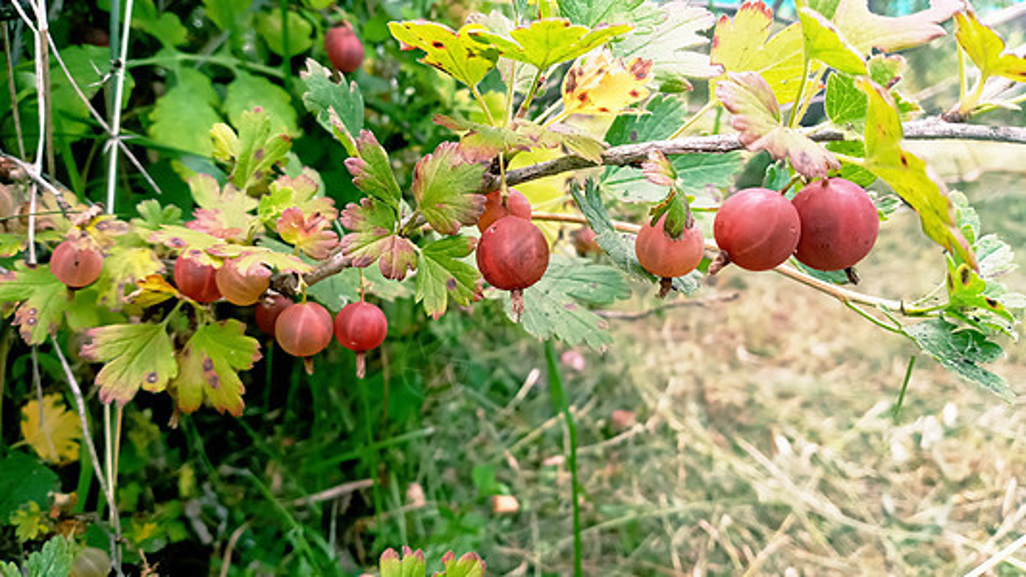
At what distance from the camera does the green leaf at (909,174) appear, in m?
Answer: about 0.159 metres
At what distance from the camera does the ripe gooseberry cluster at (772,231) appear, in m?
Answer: about 0.174 metres
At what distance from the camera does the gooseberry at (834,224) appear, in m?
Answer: about 0.175 metres
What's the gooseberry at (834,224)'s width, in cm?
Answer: about 1.8 centimetres
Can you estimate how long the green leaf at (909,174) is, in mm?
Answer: about 39 millimetres
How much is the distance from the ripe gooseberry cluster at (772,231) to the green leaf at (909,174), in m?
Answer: about 0.027 metres
